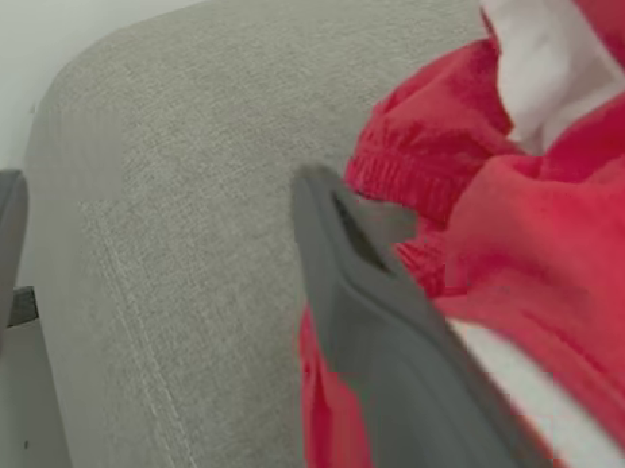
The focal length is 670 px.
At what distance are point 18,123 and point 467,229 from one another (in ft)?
1.294

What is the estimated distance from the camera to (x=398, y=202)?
222mm

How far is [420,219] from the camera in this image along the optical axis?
22.0 centimetres

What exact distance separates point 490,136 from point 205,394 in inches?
4.38

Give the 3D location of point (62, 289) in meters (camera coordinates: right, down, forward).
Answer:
(-0.108, 0.026, 0.286)

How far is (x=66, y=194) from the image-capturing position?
294 millimetres

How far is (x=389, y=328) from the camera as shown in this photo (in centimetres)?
8.4

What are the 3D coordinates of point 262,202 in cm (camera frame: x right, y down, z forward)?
(-1.8, -1.1, 25.2)

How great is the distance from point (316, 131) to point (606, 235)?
15.4 centimetres

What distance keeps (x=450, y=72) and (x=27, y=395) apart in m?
0.482

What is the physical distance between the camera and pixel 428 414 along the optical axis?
0.076 metres

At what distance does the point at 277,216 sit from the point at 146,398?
3.07 inches

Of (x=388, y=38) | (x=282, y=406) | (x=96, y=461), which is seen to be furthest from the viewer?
(x=388, y=38)

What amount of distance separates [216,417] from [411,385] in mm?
142

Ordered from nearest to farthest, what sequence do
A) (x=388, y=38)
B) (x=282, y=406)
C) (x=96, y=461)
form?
(x=282, y=406), (x=96, y=461), (x=388, y=38)

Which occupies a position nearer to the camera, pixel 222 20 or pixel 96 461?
pixel 96 461

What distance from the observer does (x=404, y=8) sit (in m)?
0.352

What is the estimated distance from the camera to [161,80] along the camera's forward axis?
316mm

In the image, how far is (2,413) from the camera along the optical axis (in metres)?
0.543

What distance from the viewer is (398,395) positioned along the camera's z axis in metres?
0.080

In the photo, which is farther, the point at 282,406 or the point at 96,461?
the point at 96,461

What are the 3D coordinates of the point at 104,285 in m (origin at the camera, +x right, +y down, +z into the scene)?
(-0.079, 0.021, 0.255)
